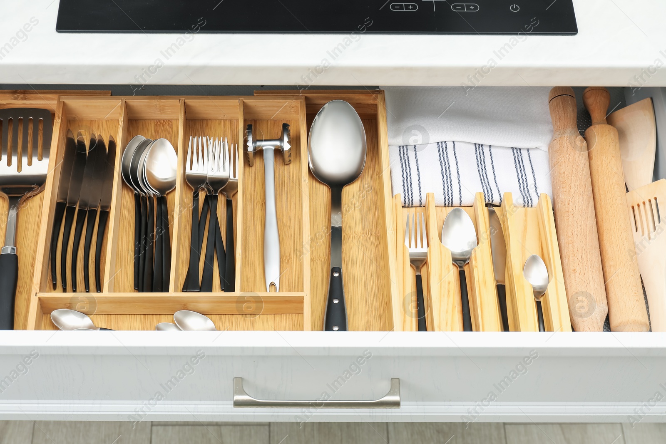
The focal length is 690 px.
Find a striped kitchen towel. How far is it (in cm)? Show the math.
Position in the image: (468, 173)
Opposite edges: (391, 172), (549, 176)
Apparent size = sqrt((549 - 391)^2 + (176 - 172)^2) = 158 px
Real size: about 21.4 cm
Distance from the camera = focal length * real size / apparent size = 690 * 21.4 / 158 = 93.5 cm
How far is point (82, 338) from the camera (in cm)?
67.6
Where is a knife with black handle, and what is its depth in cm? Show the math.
Position in the image: (72, 204)
Opposite edges: (63, 289), (80, 131)
Apparent size = sqrt((80 - 63)^2 + (289 - 131)^2) = 159 px
Real size: about 20.9 cm
Distance from the camera = focal length * real size / apparent size = 690 * 20.9 / 159 = 90.7 cm
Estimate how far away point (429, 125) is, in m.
0.96
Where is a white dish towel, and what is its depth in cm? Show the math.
Position in the image: (469, 144)
Opposite edges: (389, 141), (547, 146)
Apparent size = sqrt((547 - 389)^2 + (146 - 141)^2) = 158 px
Real size: about 22.0 cm
Distance from the camera = focal length * real size / apparent size = 690 * 22.0 / 158 = 96.1 cm
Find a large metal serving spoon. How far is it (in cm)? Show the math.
Position in the image: (336, 172)
Opposite edges: (336, 330), (338, 100)
Apparent size = sqrt((338 - 336)^2 + (330 - 100)^2) = 230 px
Real size: about 31.1 cm
Distance from the camera = focal length * real size / apparent size = 690 * 31.1 / 230 = 93.3 cm
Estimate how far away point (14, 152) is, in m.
0.91
